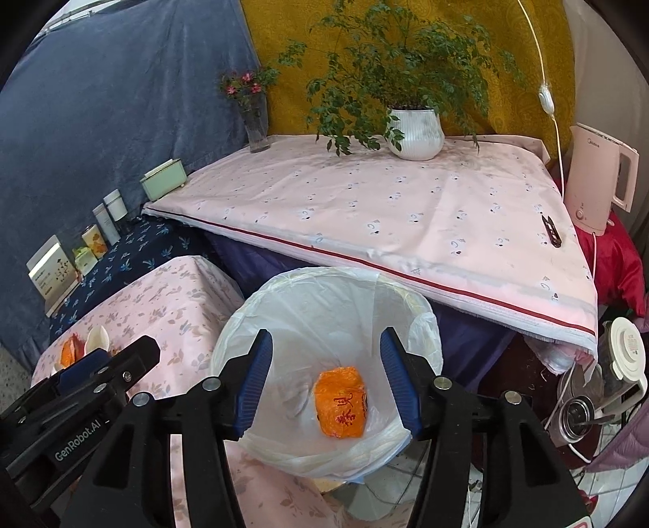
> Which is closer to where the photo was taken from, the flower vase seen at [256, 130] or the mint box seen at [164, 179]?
The mint box
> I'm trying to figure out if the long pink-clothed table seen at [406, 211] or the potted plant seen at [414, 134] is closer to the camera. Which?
The long pink-clothed table
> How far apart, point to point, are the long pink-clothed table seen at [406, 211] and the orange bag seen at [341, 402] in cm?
Approximately 33.9 cm
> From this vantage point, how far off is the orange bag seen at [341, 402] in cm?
Approximately 39.4 cm
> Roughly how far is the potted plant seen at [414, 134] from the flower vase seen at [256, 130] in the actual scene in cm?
Approximately 77.2 cm
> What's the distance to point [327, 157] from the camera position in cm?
Approximately 68.8 cm
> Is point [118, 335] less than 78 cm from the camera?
Yes
